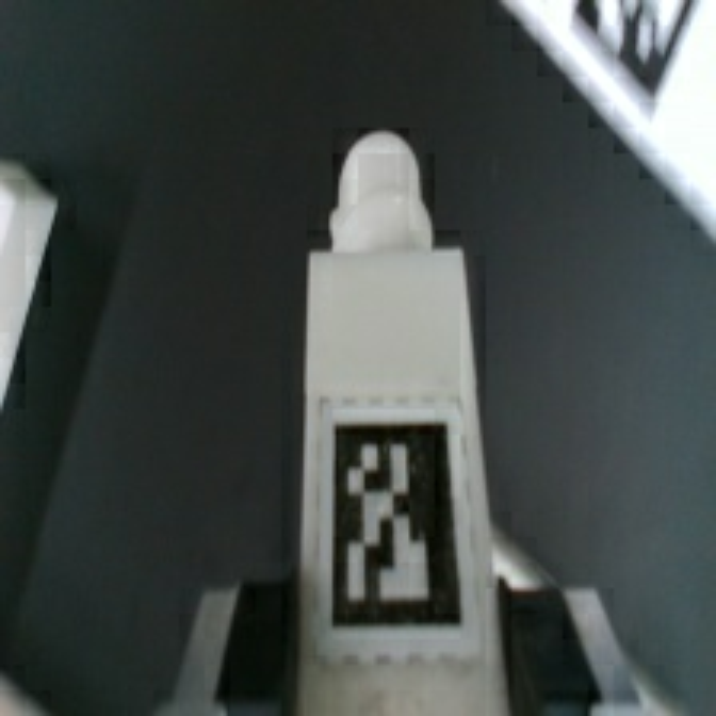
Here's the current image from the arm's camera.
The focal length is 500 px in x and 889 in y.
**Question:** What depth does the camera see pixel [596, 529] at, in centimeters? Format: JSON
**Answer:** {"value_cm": 25.9}

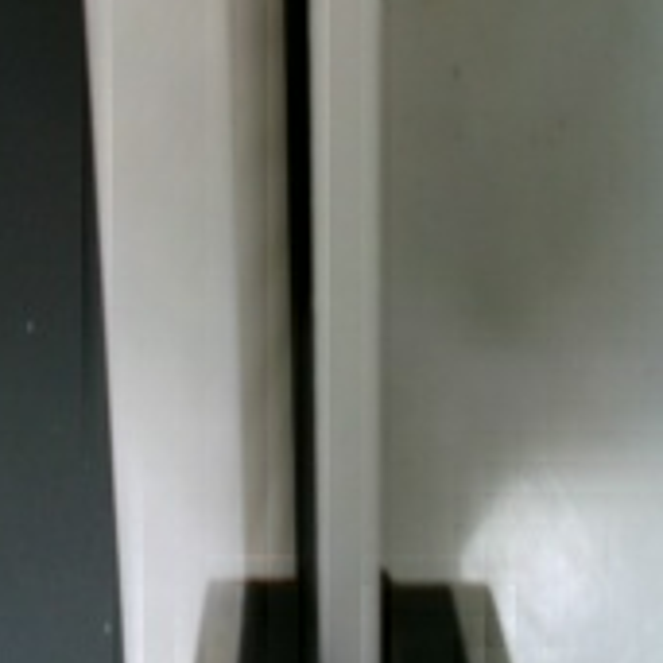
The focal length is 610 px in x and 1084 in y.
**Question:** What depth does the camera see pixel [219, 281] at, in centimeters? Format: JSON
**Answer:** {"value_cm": 8.2}

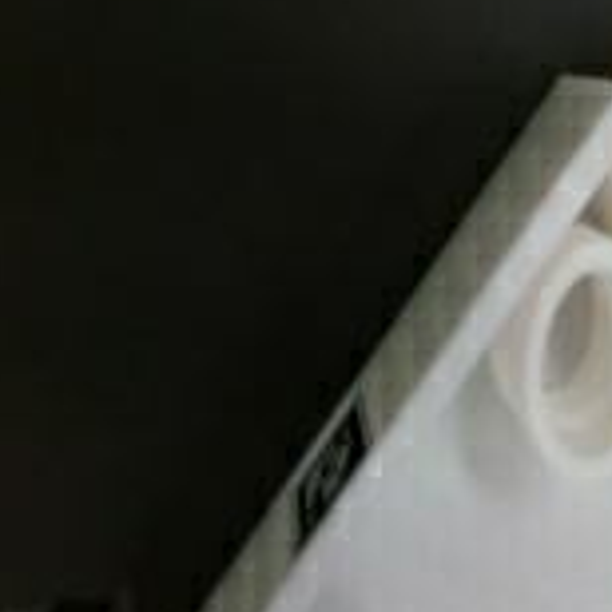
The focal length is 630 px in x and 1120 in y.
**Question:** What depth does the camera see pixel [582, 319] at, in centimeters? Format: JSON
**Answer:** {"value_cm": 16.2}

